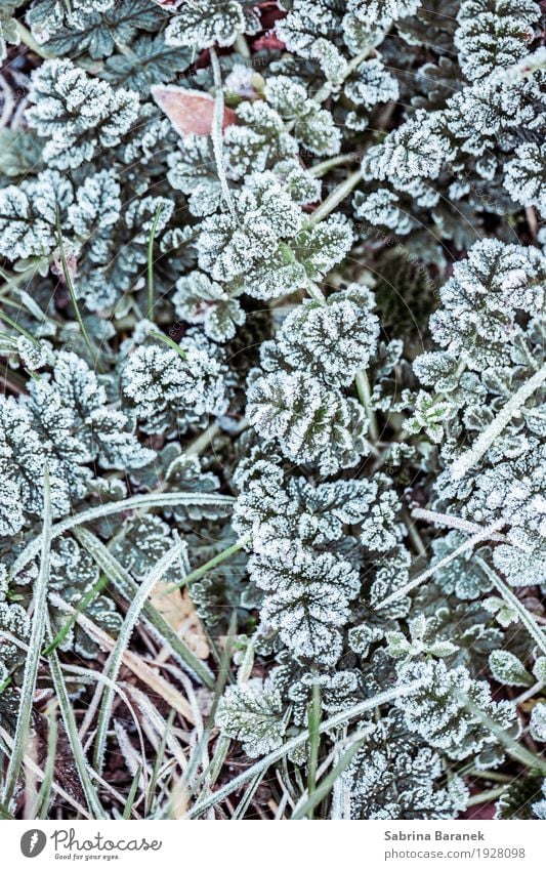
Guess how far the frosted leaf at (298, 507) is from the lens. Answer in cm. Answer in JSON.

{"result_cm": 26.7}

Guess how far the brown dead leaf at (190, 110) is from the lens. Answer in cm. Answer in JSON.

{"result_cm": 27.4}

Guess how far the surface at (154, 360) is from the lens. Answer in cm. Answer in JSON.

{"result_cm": 26.8}

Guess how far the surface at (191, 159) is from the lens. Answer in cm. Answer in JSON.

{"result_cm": 27.2}

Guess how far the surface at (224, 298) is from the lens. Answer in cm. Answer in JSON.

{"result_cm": 27.1}

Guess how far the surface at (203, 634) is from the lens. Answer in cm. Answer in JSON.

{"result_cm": 27.3}

